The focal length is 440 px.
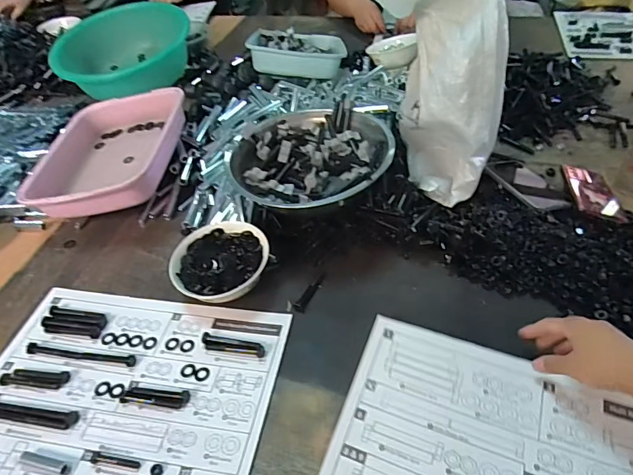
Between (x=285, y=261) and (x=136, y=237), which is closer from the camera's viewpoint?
(x=285, y=261)

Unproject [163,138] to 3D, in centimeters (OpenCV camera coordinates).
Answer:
(-26.4, -17.2, 76.8)

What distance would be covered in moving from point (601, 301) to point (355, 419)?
363 millimetres

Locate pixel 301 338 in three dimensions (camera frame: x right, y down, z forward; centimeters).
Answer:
(-2.0, 13.8, 60.1)

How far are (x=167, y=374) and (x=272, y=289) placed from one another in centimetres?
18.3

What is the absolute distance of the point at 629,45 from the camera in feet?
3.901

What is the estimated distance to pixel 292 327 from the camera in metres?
0.614

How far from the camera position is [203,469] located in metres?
0.484

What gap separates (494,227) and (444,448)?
0.332m

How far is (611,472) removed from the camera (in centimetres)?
43.5

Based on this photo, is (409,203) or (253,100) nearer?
(409,203)

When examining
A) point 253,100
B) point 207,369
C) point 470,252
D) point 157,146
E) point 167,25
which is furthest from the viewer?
point 167,25

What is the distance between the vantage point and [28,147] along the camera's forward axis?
0.966 metres

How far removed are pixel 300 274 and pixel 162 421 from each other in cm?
27.3

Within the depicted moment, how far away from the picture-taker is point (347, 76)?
1047mm

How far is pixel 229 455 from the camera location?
0.492m

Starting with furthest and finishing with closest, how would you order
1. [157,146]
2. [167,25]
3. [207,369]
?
[167,25], [157,146], [207,369]

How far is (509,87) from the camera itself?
3.123ft

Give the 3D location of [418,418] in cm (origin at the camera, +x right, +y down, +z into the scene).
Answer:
(11.6, 20.4, 49.3)

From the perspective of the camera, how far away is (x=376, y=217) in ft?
2.198

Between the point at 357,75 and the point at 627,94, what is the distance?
63.6cm

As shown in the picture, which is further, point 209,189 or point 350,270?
point 209,189

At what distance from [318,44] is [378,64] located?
10.05 inches
